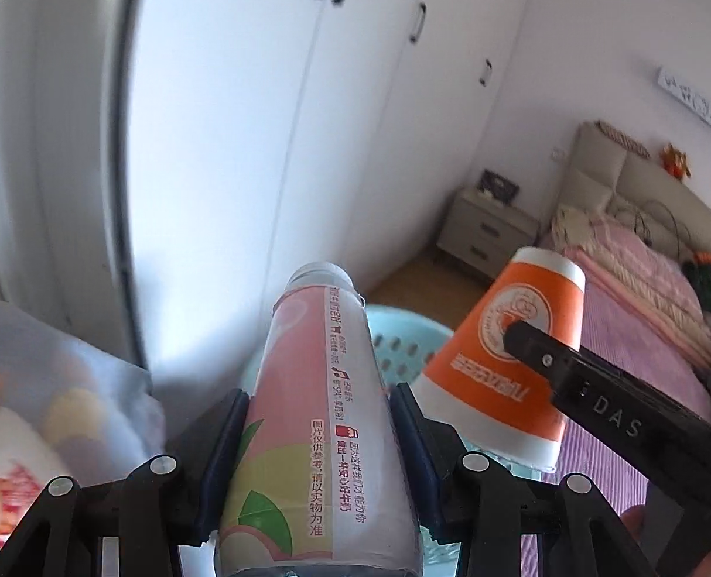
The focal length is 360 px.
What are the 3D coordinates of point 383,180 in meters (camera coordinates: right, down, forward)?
(0.094, -0.350, 1.137)

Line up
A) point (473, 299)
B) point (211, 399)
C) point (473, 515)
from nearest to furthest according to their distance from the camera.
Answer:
point (473, 515), point (211, 399), point (473, 299)

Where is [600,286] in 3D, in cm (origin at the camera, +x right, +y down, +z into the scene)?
(96.5, -2.0, 118.3)

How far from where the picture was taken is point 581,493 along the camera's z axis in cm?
6.2

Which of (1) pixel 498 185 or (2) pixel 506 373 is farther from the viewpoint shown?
(1) pixel 498 185

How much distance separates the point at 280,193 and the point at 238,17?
385 millimetres

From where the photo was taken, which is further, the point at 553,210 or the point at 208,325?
the point at 553,210

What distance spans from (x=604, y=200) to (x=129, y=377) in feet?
6.73

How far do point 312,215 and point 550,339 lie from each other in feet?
2.57

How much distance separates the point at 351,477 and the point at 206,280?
2.105 ft

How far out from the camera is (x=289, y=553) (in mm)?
58

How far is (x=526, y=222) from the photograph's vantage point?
1889 mm

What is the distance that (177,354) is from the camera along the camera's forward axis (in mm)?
671

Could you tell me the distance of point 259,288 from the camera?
2.756 feet

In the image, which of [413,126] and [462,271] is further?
[462,271]

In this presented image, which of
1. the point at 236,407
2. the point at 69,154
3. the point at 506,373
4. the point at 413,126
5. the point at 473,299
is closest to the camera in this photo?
the point at 236,407

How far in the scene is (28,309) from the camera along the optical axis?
2.608 ft

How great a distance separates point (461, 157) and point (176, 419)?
1769mm

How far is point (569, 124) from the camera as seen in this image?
165.0cm

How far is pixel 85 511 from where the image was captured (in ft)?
0.17

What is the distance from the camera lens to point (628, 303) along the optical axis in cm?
113.0

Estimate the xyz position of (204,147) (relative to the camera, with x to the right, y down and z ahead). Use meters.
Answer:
(-0.222, -0.216, 0.478)
